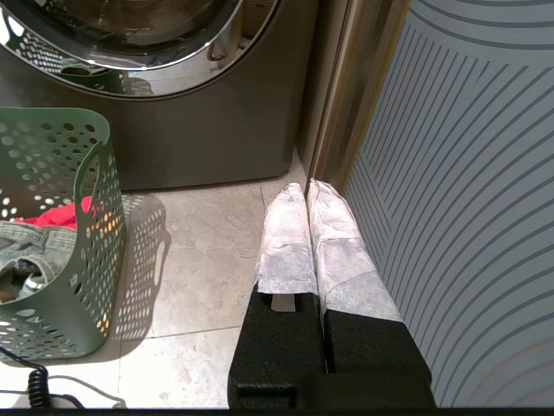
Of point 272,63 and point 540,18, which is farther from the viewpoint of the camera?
point 272,63

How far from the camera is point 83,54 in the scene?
2.109ft

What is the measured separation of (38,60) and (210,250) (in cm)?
49.1

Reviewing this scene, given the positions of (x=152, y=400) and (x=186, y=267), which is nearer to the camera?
(x=152, y=400)

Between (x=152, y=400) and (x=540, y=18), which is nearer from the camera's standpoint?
(x=540, y=18)

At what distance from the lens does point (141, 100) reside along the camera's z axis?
2.386ft

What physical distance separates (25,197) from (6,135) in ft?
0.48

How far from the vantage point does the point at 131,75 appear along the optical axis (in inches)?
26.85

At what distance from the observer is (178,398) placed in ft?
2.18

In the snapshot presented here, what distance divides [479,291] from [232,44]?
0.58 meters

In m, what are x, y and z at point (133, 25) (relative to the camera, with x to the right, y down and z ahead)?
(-0.246, -0.312, 0.633)

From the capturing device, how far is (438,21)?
0.30 meters

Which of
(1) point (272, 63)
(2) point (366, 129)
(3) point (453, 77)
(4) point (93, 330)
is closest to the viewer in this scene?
(3) point (453, 77)

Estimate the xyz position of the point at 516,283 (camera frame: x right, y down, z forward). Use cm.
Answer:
(15.8, 5.0, 24.6)

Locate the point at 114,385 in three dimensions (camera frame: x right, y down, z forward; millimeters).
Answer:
(-293, 319, 668)

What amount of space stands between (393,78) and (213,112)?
49.2 cm

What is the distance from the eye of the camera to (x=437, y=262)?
1.087 feet

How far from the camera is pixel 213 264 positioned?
0.84 meters

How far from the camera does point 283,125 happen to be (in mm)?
866

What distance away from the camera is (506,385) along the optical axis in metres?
0.26

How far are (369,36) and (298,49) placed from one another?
47.6 centimetres

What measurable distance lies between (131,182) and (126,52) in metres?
0.34

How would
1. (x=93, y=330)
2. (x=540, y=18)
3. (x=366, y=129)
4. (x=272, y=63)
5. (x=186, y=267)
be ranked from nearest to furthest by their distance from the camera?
(x=540, y=18)
(x=366, y=129)
(x=93, y=330)
(x=272, y=63)
(x=186, y=267)
